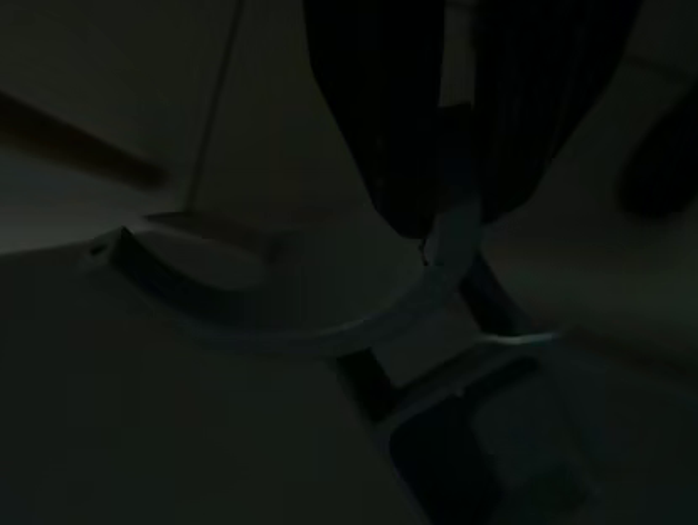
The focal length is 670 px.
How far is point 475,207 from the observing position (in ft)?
0.298

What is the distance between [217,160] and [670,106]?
41.7 centimetres

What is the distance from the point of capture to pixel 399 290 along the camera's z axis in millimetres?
106

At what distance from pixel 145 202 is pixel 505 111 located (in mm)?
624

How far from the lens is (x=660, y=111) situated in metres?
0.582

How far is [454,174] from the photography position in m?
0.088

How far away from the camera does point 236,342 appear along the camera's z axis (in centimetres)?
11.1

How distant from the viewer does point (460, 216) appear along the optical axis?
0.303ft

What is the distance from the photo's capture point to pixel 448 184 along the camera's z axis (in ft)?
0.292

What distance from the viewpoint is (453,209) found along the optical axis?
0.092 m

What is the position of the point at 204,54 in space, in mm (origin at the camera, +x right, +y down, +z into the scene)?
(-135, -194, 646)

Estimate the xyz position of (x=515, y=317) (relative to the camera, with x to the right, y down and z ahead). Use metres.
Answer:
(0.032, 0.011, 0.126)

